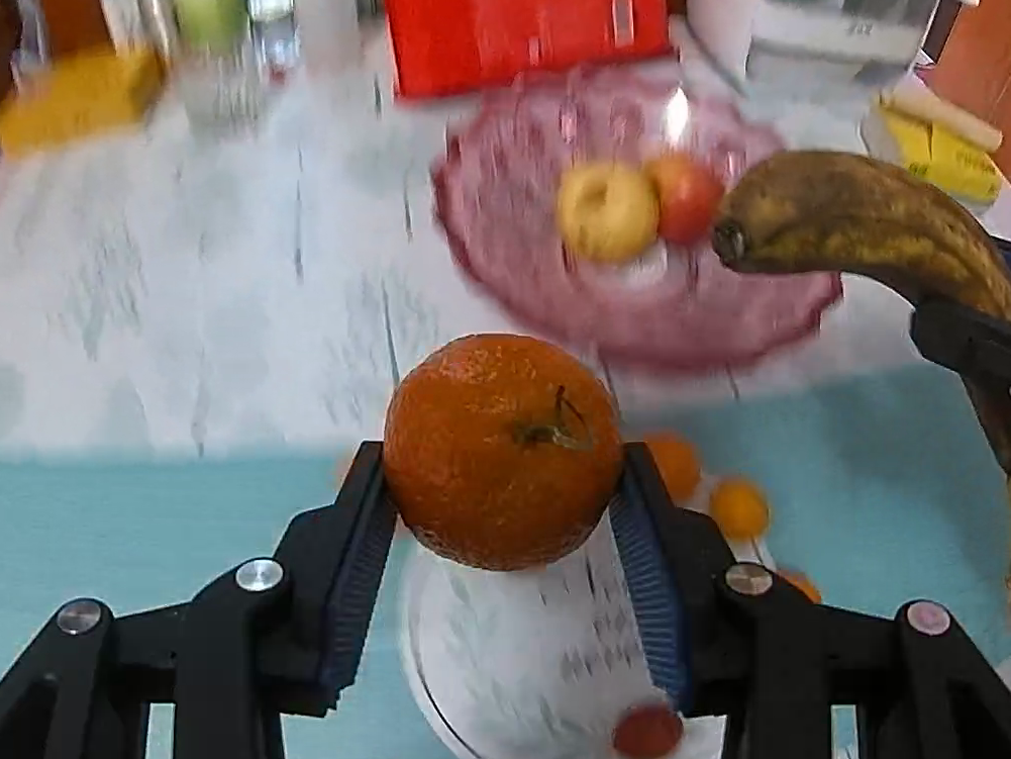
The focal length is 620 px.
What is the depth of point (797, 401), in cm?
36.9
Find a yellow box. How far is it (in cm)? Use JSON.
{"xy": [80, 94], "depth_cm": 49.4}
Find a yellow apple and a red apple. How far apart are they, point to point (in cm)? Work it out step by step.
Yellow apple: at (607, 210), depth: about 38.4 cm
Red apple: at (686, 195), depth: about 39.9 cm
Offset in the image plane: about 5.9 cm
Depth offset = 39.9 - 38.4 = 1.5 cm
Straight-line distance = sqrt(offset in the image plane^2 + depth offset^2) = sqrt(5.9^2 + 1.5^2) = 6.1 cm
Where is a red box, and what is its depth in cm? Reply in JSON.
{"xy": [519, 3], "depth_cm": 49.6}
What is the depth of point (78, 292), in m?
0.404
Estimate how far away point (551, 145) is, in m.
0.459
